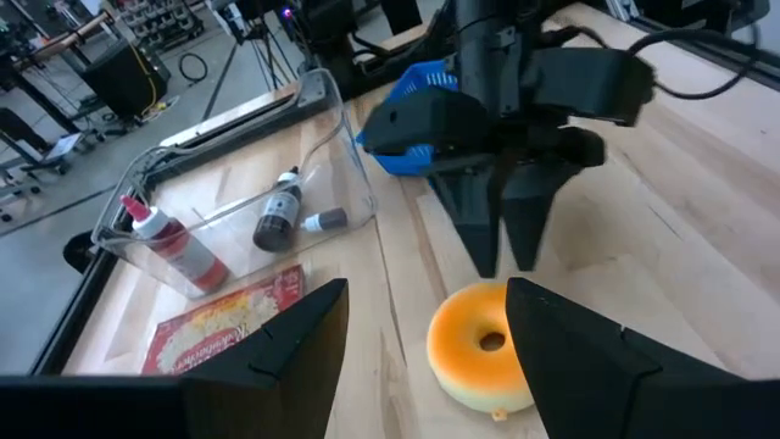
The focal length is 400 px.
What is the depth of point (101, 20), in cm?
443.1
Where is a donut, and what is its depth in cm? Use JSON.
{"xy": [472, 357], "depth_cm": 23.6}
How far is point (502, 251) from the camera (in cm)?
31.6
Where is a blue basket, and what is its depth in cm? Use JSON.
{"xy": [423, 74], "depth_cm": 47.5}
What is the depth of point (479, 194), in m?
0.23
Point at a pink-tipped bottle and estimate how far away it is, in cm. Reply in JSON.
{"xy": [183, 250], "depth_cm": 35.8}
